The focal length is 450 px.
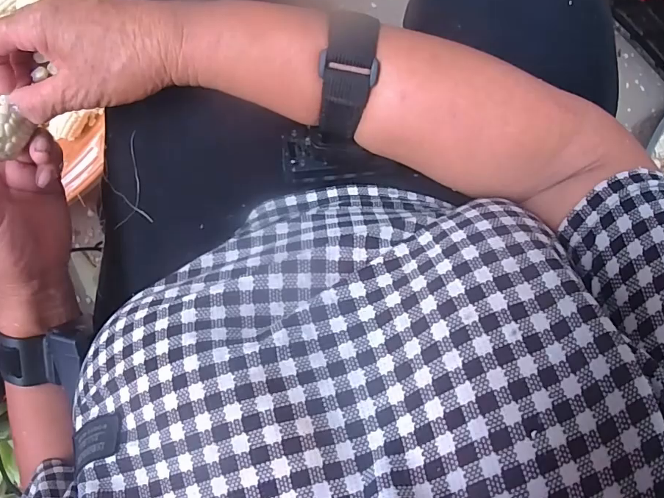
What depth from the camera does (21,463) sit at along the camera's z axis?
24.8cm

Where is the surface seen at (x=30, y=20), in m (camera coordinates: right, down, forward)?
(-0.142, -0.122, 0.168)

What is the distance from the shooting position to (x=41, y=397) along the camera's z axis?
0.803 ft

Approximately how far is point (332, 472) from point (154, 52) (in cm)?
20.1

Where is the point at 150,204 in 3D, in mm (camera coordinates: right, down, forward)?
(-119, -31, 282)

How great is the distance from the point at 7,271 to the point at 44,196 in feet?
0.213

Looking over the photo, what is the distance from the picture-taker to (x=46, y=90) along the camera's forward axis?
0.190 m

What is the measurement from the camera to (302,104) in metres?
0.219

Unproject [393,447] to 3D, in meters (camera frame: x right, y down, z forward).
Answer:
(0.025, 0.072, 0.154)

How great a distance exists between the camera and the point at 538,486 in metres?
0.122

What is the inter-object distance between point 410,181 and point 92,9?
0.209 meters

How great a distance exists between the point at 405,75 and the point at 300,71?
0.163 feet

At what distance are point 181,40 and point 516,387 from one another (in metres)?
0.207

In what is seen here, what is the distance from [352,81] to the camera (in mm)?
204

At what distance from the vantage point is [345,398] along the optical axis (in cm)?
17.4

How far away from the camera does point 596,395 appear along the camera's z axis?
132 mm

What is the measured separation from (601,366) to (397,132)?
14.0cm

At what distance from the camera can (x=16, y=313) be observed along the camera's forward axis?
226 millimetres
